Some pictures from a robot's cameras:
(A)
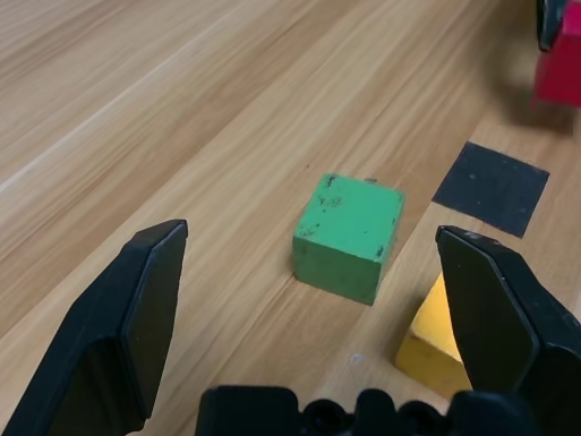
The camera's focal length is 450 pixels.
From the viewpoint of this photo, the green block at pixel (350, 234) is 19.2 cm away.
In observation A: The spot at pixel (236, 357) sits 20.0 cm from the camera.
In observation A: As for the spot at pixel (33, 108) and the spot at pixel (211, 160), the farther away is the spot at pixel (33, 108).
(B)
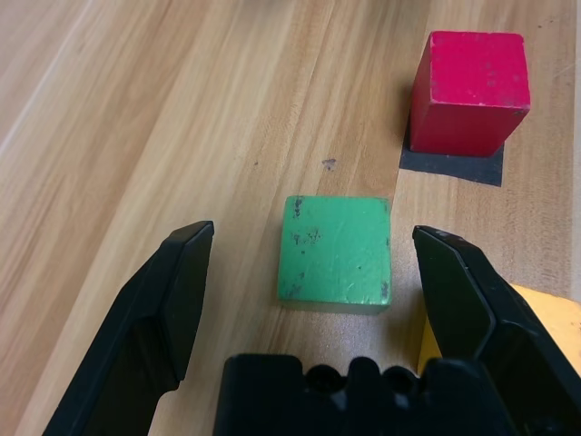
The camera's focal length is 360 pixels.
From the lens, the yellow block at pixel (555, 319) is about 11.5 cm away.
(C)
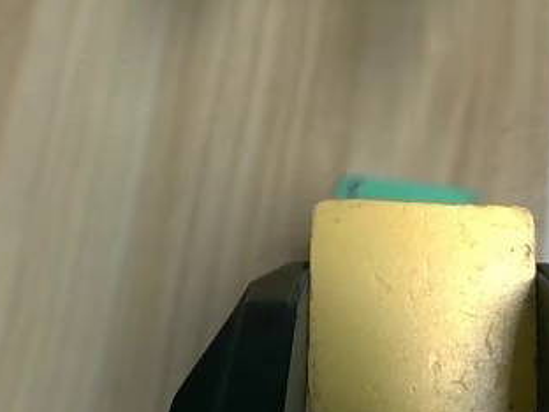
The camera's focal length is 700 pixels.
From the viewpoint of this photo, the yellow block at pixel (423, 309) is 11.3 cm away.
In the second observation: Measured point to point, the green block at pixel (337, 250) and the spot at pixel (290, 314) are 4.8 cm apart.
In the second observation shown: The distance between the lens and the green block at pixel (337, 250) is 13.0 cm.
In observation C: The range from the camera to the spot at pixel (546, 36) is 28.8 cm.
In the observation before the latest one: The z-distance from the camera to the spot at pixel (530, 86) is 18.9 cm.
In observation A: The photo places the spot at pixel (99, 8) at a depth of 41.0 cm.
